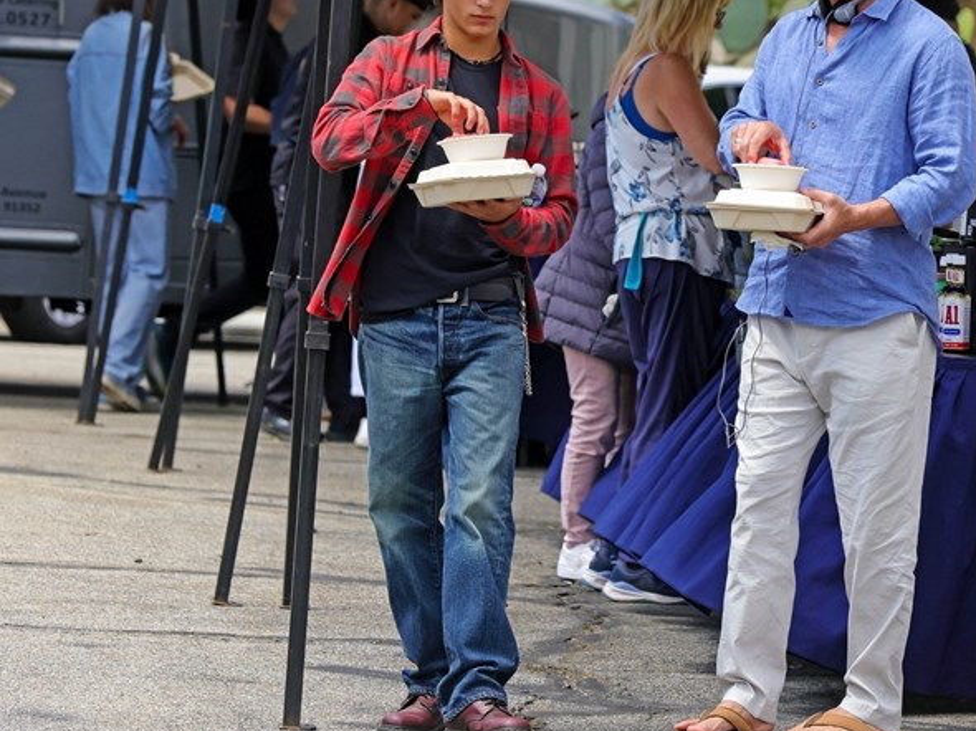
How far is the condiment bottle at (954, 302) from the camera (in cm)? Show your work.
Endpoints: (955, 251), (954, 352)
Actual size ≈ 26.4 cm
Size in pixels = √((955 − 954)² + (352 − 251)²) = 101 px
Focal length ≈ 4610 px
Distance = focal length × actual size ÷ size in pixels = 4610 × 26.4 ÷ 101 = 1205.0 cm
